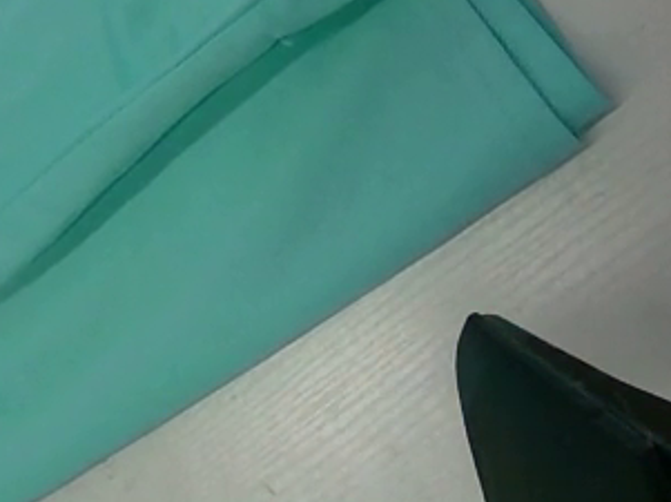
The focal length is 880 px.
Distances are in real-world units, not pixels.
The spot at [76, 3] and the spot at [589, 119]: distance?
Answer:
About 18.9 cm apart.
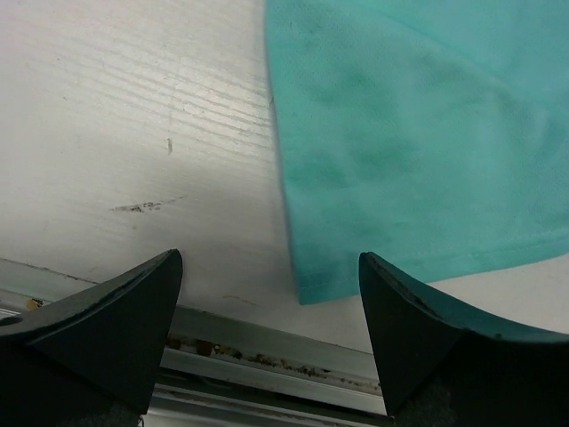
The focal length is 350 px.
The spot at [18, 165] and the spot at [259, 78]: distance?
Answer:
About 10.6 cm apart.
